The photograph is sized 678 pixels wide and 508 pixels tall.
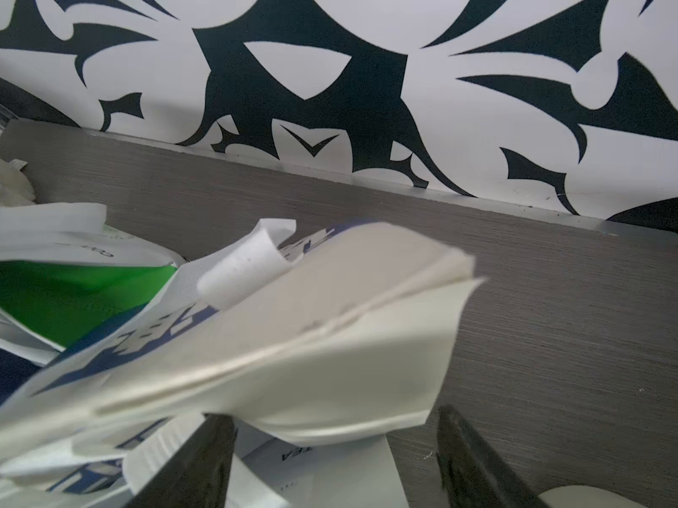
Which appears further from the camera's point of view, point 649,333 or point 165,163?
point 165,163

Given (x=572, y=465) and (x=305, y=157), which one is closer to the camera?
(x=572, y=465)

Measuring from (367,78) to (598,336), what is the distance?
404 mm

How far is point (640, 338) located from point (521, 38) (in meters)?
0.364

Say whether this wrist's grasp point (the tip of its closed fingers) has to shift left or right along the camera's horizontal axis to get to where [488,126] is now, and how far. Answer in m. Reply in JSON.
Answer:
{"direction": "right", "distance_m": 0.168}

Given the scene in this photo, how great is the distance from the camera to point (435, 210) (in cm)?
41.7

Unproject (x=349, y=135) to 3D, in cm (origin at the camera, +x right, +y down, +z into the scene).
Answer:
(1.4, -14.9, 38.3)

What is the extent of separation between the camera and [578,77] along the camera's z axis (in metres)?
0.255

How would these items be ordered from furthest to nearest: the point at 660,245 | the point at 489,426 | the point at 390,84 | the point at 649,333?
the point at 660,245 → the point at 649,333 → the point at 489,426 → the point at 390,84

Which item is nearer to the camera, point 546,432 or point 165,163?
point 546,432

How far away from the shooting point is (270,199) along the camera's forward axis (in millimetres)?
437

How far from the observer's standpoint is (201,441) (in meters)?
0.076

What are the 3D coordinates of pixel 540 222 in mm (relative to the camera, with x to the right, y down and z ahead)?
(287, -42, 401)

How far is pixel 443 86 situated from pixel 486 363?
0.302 m

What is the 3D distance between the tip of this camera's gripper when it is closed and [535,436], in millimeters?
350

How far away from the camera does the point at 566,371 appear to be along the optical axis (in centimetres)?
34.1

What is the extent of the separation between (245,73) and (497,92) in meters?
0.278

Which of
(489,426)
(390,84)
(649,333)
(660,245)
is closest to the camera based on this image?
(390,84)

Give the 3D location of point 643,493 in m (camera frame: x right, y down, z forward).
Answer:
(0.329, 0.240, 0.300)

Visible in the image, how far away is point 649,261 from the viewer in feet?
1.231

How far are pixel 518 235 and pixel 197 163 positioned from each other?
19.58 inches

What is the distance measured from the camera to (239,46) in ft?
1.014

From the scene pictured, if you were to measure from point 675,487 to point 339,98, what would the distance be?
0.545 meters

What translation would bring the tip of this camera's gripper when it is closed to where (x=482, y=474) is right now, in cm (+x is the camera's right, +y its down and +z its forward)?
(3.0, -0.5, -3.2)

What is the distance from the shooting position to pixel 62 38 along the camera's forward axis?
353mm

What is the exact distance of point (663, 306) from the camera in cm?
35.8

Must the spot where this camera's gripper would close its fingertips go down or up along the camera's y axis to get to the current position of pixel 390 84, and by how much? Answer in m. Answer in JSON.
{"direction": "up", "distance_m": 0.220}
